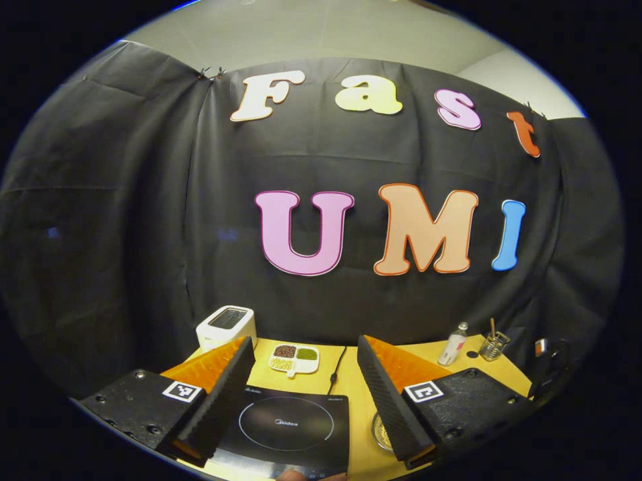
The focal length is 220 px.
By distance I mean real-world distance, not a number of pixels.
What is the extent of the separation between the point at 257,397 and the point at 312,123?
90.8cm

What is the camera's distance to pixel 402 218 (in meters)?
0.60

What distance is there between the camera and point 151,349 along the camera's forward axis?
54.5 cm

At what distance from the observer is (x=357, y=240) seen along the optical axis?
650 millimetres

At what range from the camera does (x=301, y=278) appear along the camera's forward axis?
69.6cm

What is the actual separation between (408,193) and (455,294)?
0.45 metres

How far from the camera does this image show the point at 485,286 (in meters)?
0.62

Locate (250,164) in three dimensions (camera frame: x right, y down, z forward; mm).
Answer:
(-234, -292, 650)

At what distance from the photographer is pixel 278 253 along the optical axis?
69.4cm

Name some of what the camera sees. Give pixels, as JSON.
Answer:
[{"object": "induction cooktop", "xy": [287, 427]}, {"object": "yellow table", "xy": [494, 373]}]

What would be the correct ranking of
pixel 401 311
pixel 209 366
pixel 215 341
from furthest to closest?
pixel 401 311 → pixel 215 341 → pixel 209 366

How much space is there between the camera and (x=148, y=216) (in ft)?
1.85

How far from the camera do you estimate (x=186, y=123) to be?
2.009 feet

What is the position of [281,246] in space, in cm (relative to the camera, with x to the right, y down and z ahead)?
(-12.9, 2.1, 68.6)

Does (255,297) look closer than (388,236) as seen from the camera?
No

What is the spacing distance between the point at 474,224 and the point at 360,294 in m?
0.47

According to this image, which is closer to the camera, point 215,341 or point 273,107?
point 215,341

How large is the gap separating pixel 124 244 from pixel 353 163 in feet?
2.63
